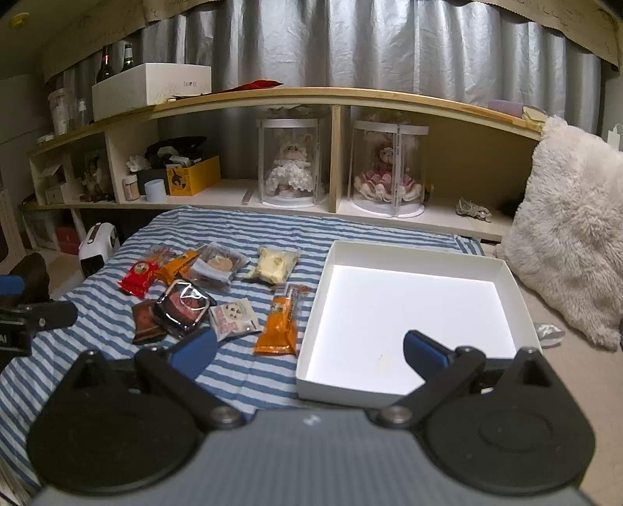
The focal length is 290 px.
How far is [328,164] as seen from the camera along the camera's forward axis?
2.354 ft

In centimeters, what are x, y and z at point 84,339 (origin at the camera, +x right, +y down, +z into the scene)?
(-35.2, 11.8, 33.4)

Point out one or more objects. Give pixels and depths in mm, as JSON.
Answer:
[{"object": "empty white box", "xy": [413, 311], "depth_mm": 429}]

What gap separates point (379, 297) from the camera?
460mm

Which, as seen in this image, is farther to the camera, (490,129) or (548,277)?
(490,129)

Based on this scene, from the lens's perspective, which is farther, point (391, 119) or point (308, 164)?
point (308, 164)

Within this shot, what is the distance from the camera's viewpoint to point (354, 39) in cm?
68.6

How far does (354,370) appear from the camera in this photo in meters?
0.352

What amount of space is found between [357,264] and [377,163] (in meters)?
0.323

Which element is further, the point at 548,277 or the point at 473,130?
the point at 473,130

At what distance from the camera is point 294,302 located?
0.422 m

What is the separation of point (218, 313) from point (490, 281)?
0.479 metres

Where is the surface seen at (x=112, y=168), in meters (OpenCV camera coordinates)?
(-0.639, -0.306, 0.732)

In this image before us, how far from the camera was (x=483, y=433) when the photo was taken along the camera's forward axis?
44mm

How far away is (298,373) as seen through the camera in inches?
12.03

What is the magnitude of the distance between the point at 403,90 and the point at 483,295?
67.5 cm

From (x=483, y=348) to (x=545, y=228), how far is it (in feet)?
0.943

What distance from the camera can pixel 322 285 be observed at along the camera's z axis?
43.0 cm
